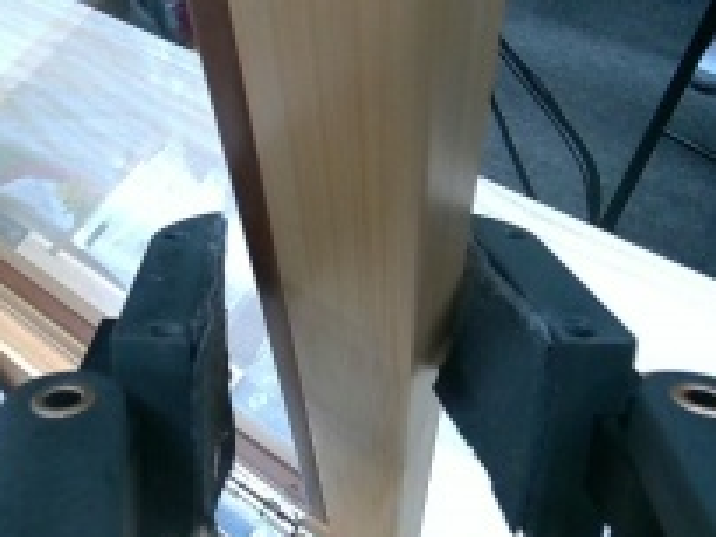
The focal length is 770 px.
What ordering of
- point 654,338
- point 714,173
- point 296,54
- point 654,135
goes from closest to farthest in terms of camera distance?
point 296,54 → point 654,338 → point 654,135 → point 714,173

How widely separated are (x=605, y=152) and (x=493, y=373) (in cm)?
138.5

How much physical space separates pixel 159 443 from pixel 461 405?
39 millimetres

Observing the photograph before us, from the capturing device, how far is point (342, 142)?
2.66 inches

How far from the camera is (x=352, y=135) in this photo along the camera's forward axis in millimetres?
66

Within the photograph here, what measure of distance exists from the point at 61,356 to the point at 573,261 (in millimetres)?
241

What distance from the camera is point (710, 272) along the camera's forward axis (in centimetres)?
122.8

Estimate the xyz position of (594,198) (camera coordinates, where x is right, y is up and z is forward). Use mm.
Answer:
(388, 119, 1314)

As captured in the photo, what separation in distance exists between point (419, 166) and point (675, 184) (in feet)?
4.559

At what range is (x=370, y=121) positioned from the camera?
0.064 metres

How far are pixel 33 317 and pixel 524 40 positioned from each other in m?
1.522

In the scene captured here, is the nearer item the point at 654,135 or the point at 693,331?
the point at 693,331

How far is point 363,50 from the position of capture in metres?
0.060

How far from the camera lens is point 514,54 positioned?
1.566m

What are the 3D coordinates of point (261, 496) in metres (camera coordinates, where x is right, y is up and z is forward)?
(-0.026, -0.061, 0.206)

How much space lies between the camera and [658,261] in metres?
0.375

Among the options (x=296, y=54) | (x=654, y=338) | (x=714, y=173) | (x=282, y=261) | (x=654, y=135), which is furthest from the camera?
(x=714, y=173)

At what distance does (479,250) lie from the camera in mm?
91

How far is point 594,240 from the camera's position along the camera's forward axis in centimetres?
38.2

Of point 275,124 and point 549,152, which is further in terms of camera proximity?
point 549,152

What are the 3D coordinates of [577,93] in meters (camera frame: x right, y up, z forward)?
(0.415, 0.338, 1.499)

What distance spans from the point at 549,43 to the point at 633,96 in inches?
8.53

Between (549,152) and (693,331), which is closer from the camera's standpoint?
(693,331)
